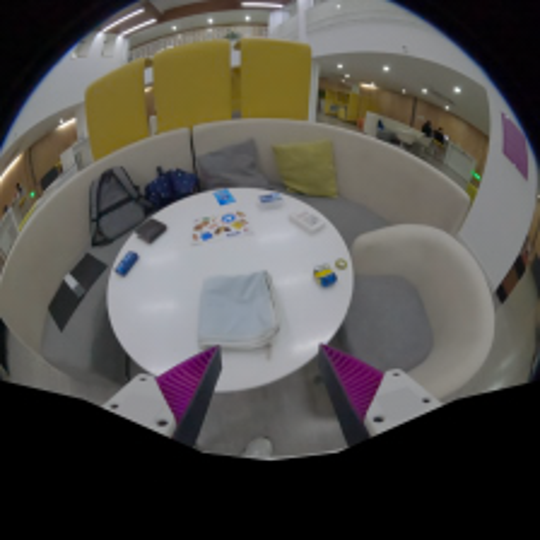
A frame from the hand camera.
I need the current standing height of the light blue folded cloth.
0.04 metres
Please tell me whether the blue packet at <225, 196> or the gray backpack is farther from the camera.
the gray backpack
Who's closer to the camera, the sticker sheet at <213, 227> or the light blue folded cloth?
the light blue folded cloth
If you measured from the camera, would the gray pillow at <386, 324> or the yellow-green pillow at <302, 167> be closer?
the gray pillow
